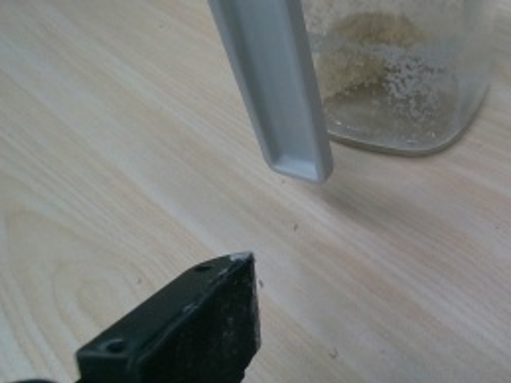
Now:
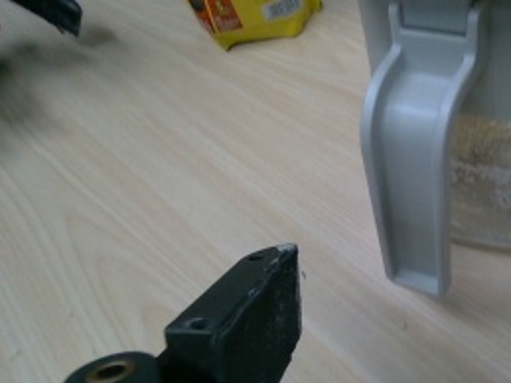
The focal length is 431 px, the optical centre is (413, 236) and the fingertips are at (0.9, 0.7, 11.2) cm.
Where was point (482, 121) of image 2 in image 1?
out of view
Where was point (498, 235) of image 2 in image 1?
[398, 137]
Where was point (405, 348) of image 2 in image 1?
[292, 247]
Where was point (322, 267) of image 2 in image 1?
[215, 173]
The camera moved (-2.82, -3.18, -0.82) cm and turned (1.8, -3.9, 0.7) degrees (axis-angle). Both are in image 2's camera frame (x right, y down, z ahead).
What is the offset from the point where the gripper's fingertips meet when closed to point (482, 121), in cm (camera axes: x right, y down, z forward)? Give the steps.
In image 1: out of view, so can't triangulate
Estimated depth ≈ 12.8 cm
Right of the camera = (x - centre x) * depth / focal length = (482 - 413) * 12.8 / 431 = 2.0 cm
Down from the camera = (y - centre y) * depth / focal length = (121 - 236) * 12.8 / 431 = -3.4 cm
From the fingertips = (right, down, depth) - fingertips = (2.0, -3.4, 12.8) - (0.9, 0.7, 11.2) = (1.1, -4.1, 1.6) cm
Between the fingers? no
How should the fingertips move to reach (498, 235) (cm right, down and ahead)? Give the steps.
In image 1: (398, 137)
Lens distortion: small
With the camera's turn undone = (398, 137) rotated by (-1.8, 3.9, -0.7) degrees = (426, 151)
Shift in y = 151 - 235 = -84 px
Pixels from centre = 151 - 236 = -85 px
Depth = (focal length * move down - pixels from centre * move ahead) / shift = (431 * (-3.18) - (-85) * (-0.82)) / (-84) = (-1370.58 - 69.7) / (-84) = -1440.28 / (-84) = 17.1 cm
Right of the camera = (x - centre x) * depth / focal length = (498 - 413) * 17.1 / 431 = 3.4 cm
Down from the camera = (y - centre y) * depth / focal length = (235 - 236) * 17.1 / 431 = 0.0 cm
From the fingertips = (right, down, depth) - fingertips = (3.4, 0.0, 17.1) - (0.9, 0.7, 11.2) = (2.5, -0.7, 5.9) cm
Between the fingers? no
